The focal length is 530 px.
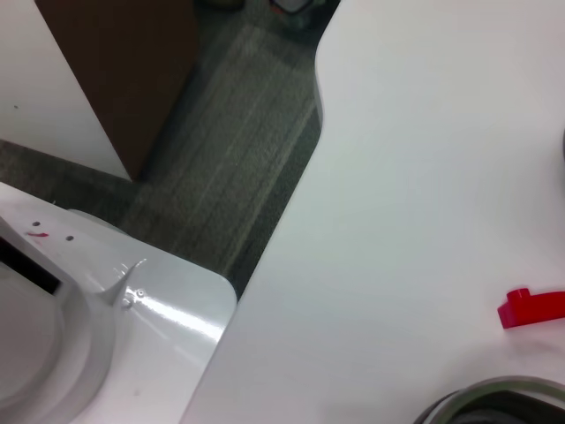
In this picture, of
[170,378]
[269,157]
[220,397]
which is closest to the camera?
[220,397]

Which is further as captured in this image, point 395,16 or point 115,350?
point 115,350

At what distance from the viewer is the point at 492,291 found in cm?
23.6

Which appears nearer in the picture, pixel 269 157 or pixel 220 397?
pixel 220 397

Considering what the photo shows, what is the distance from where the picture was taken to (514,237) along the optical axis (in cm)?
24.5

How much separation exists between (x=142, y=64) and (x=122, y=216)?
28.7 centimetres

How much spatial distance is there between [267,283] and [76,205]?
0.893 meters

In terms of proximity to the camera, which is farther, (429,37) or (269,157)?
(269,157)

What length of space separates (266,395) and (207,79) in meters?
1.009

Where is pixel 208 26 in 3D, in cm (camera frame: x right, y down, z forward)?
(-17.7, -42.2, 120.5)

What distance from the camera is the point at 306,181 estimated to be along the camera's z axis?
0.261 meters

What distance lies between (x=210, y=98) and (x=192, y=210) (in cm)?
25.9

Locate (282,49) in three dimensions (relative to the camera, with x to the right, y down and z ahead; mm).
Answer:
(-10, -364, 1176)

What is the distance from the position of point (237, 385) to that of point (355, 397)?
0.160 ft

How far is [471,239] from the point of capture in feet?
0.804

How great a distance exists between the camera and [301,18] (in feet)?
3.676

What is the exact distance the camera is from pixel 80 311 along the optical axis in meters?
0.612

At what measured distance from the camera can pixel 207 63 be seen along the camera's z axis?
1.167 metres

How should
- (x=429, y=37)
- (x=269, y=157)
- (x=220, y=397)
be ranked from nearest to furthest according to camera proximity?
1. (x=220, y=397)
2. (x=429, y=37)
3. (x=269, y=157)

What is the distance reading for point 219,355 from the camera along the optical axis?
0.230 meters

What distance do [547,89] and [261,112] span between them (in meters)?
0.871

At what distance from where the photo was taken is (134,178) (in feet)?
3.453

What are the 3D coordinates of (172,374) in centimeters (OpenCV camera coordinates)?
(-14.3, 19.8, 67.0)
